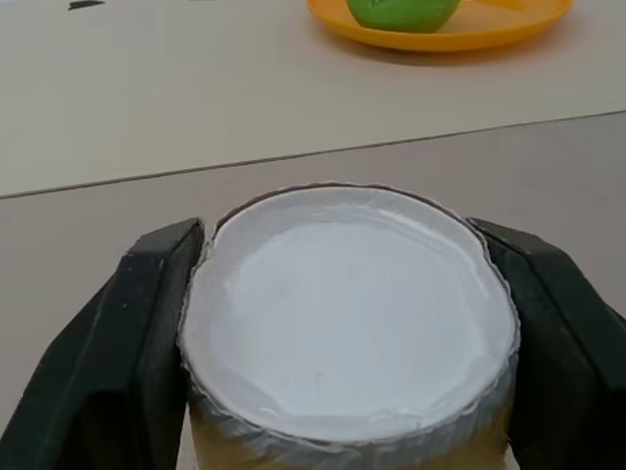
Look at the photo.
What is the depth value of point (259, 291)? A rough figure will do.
8 cm
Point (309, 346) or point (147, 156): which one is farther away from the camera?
point (147, 156)
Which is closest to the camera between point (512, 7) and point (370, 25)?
point (370, 25)
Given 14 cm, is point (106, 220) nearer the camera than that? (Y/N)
N
